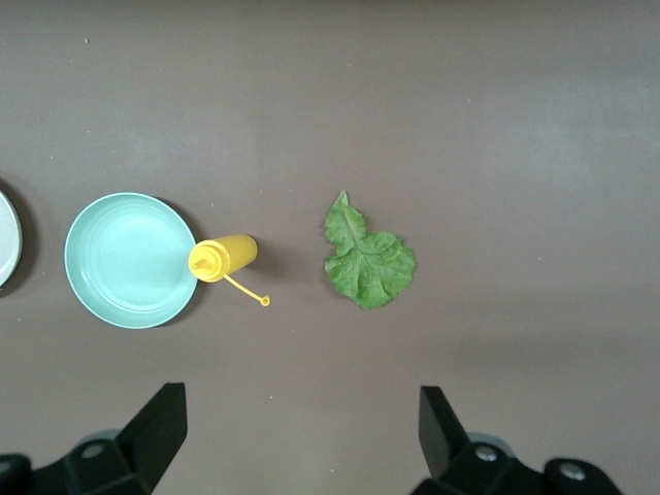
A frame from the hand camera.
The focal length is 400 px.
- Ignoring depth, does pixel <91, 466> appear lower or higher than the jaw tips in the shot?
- Pixel <91, 466> is lower in the shot.
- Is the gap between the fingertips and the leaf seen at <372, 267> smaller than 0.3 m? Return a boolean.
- False
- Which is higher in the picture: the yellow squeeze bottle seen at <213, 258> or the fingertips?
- In the picture, the yellow squeeze bottle seen at <213, 258> appears higher than the fingertips.
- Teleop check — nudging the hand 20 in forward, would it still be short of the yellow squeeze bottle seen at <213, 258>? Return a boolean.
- False
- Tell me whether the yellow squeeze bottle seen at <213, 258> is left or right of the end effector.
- Left, as far as I can tell.
